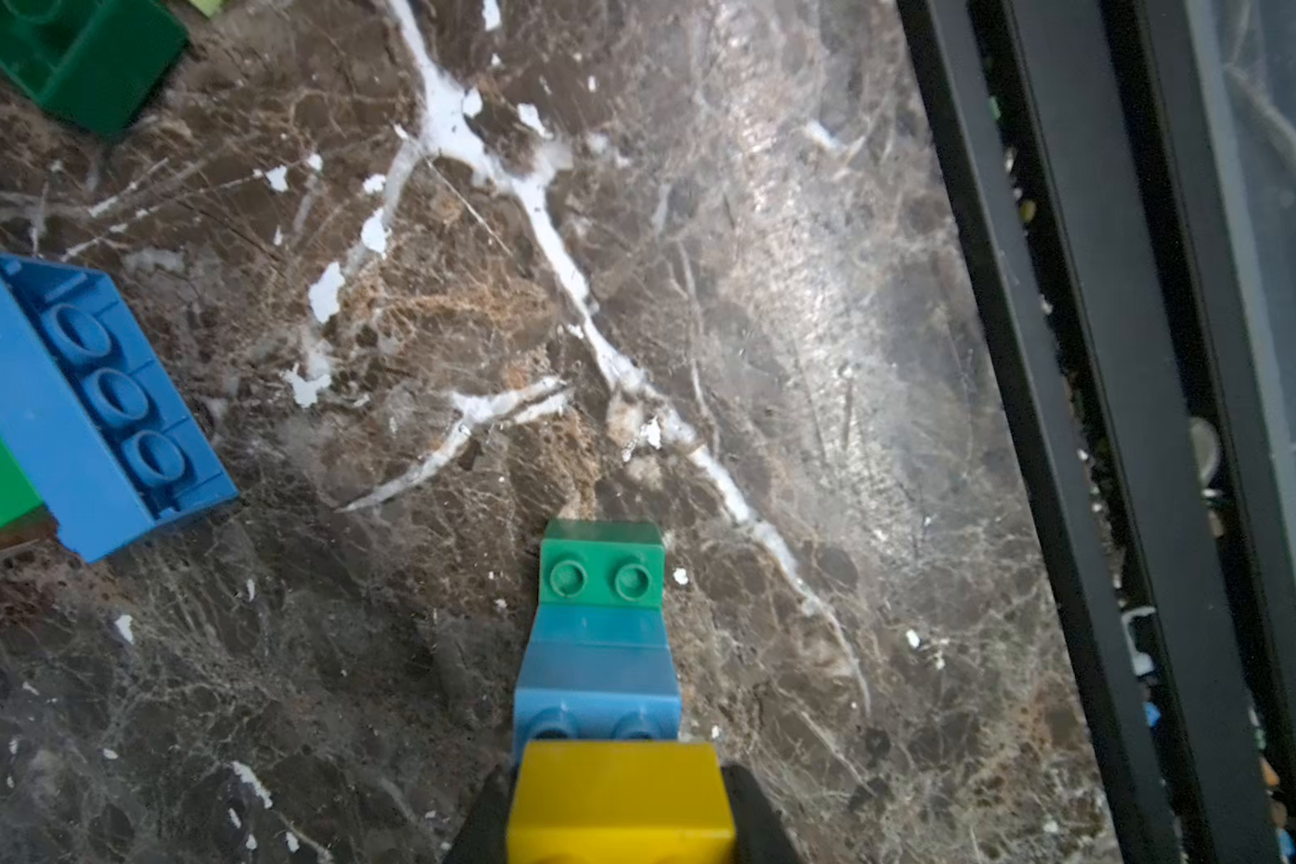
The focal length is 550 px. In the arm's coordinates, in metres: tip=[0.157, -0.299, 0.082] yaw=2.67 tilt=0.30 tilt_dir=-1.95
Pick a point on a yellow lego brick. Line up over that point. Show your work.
Yellow lego brick: at (618, 823)
Where the gripper would land: (608, 790)
Offset right in the picture ≈ 0.002 m
Offset up in the picture ≈ 0.010 m, ignoring height (the point only appears below the landing spot because of the viewpoint)
Picture right, in the arm's axes = (cos(yaw), sin(yaw)) = (cos(2.67), sin(2.67)) = (-0.891, 0.454)
Picture up, in the arm's axes = (-sin(yaw), cos(yaw)) = (-0.454, -0.891)
Move = offset right × picture right + offset up × picture up = 0.002 × (-0.891, 0.454) + 0.010 × (-0.454, -0.891) = (-0.006, -0.008) m
Target = tip + move = (0.157, -0.299) + (-0.006, -0.008) = (0.151, -0.307) m
Length of the move = √((-0.006)² + (-0.008)²) = 0.010 m
Lined up before moving (within 0.02 m)? 0.010 < 0.02, so yes
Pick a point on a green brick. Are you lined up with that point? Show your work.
Green brick: at (602, 559)
Where the gripper would land: (608, 790)
Offset right in the picture ≈ -0.002 m
Offset up in the picture ≈ 0.025 m
Picture right, in the arm's axes = (cos(yaw), sin(yaw)) = (cos(2.67), sin(2.67)) = (-0.891, 0.454)
Picture up, in the arm's axes = (-sin(yaw), cos(yaw)) = (-0.454, -0.891)
Move = offset right × picture right + offset up × picture up = -0.002 × (-0.891, 0.454) + 0.025 × (-0.454, -0.891) = (-0.010, -0.023) m
Target = tip + move = (0.157, -0.299) + (-0.010, -0.023) = (0.147, -0.322) m
Length of the move = √((-0.010)² + (-0.023)²) = 0.025 m
Lined up (within 0.02 m)? 0.025 ≥ 0.02, so no
